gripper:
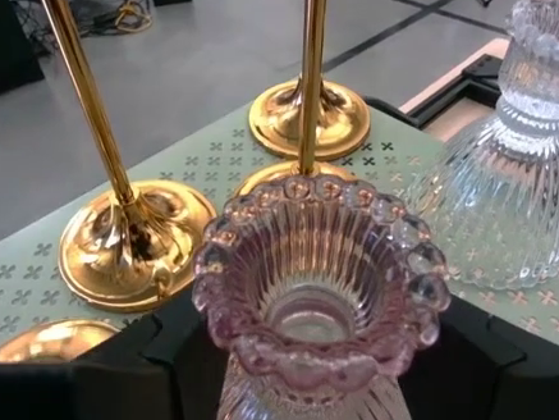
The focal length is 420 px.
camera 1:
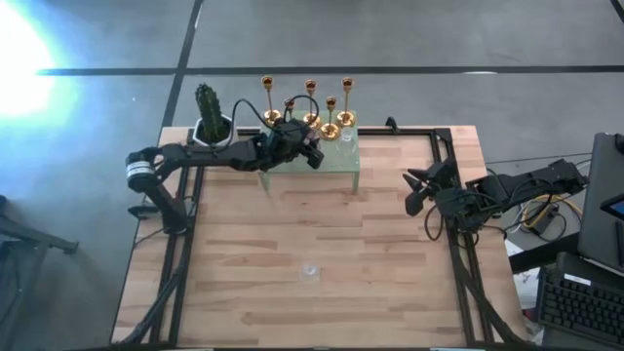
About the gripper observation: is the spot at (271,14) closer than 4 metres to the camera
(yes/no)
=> yes
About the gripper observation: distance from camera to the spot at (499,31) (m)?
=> ~2.50 metres
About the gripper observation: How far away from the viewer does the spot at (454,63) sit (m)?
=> ~2.28 metres
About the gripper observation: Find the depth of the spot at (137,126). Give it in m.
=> ~1.90 metres
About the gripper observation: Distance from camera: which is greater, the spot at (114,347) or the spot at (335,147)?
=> the spot at (335,147)
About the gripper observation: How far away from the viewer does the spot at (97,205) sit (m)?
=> ~0.18 metres
